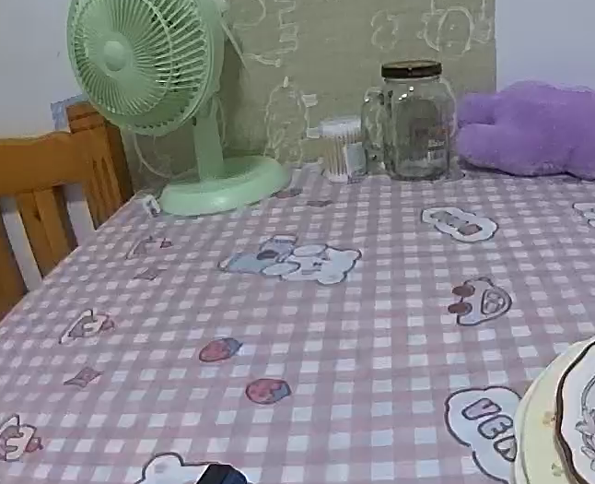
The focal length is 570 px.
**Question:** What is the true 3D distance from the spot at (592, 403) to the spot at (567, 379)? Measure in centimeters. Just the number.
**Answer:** 1.7

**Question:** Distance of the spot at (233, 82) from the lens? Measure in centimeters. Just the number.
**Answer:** 78.7

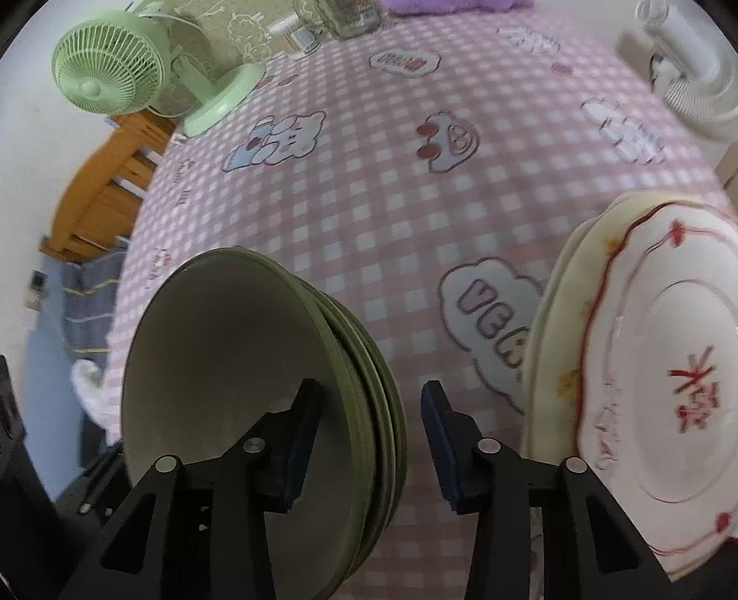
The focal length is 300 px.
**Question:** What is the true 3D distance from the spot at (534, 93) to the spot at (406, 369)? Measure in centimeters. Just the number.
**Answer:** 24.7

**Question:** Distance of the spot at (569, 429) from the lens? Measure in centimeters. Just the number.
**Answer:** 8.4

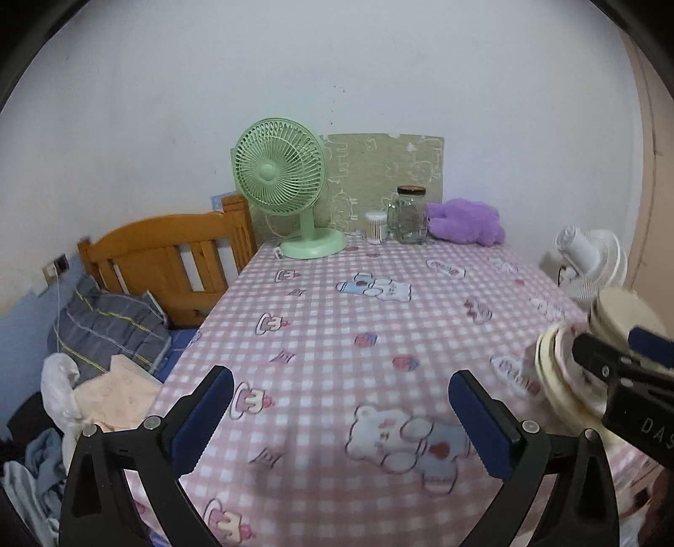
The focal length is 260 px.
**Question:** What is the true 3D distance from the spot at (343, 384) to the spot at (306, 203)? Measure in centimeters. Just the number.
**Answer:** 36.9

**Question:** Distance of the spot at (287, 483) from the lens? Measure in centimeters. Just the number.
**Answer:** 18.5

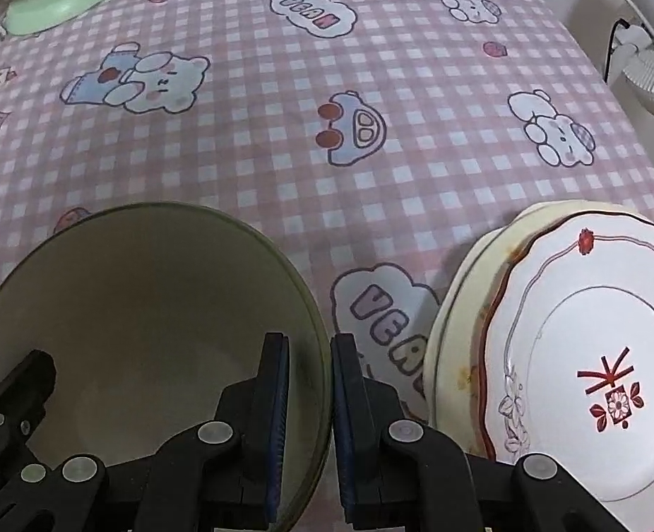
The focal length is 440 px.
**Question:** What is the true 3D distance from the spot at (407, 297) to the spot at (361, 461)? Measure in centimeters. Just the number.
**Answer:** 16.0

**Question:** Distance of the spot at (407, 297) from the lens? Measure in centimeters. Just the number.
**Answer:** 23.0

